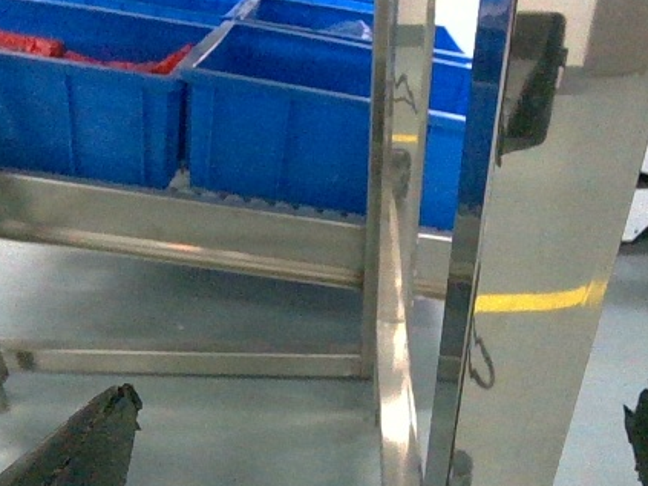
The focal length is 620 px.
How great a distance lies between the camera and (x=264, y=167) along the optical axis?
2.885 feet

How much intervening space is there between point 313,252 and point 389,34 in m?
0.325

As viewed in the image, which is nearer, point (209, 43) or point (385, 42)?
point (385, 42)

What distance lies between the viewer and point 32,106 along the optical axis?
836 millimetres

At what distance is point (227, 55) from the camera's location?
3.378 feet

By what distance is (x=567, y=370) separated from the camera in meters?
0.186

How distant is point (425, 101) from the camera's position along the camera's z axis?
2.255ft

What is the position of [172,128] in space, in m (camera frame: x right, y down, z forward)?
(-0.210, -0.158, 0.856)

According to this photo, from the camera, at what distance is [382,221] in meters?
0.742

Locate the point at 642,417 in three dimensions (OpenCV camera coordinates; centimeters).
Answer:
(5.0, 2.8, 9.6)

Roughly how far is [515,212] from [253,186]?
0.750m

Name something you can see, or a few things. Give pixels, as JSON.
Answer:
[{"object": "steel rack post", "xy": [544, 269]}]

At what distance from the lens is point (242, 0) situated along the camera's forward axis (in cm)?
140.4

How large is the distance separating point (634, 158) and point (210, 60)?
0.823 meters

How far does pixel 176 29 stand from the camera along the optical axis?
1.083 meters

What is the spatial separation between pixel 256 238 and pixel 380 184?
20.7 cm

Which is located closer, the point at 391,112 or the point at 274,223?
the point at 391,112

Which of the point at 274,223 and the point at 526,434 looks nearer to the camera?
the point at 526,434
